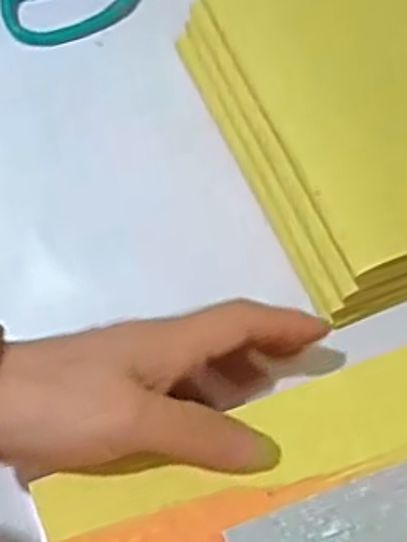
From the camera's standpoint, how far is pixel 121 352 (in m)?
0.335

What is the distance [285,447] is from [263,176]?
0.128 meters

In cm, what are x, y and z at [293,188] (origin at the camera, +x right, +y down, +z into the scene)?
(3.9, -3.6, 42.6)

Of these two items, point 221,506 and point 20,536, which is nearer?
point 221,506

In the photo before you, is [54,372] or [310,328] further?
[310,328]

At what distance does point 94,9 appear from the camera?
0.486 meters

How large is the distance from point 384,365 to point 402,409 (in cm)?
1.8

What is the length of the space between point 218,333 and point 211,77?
14.2cm

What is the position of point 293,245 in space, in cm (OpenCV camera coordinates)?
(3.9, -1.1, 42.5)

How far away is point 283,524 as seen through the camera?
35.9 cm

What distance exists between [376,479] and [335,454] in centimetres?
1.7

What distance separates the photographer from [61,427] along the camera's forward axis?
324 millimetres

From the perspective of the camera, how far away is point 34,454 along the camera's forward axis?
0.333 m

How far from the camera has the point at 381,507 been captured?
1.195 ft

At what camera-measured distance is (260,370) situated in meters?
0.411

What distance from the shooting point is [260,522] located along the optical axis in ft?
1.175

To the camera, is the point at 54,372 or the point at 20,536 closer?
the point at 54,372

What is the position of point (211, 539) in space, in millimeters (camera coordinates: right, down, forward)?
(3, 99, 355)

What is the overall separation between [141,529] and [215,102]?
19.9 cm

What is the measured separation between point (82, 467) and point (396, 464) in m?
0.117

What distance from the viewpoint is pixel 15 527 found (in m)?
0.404
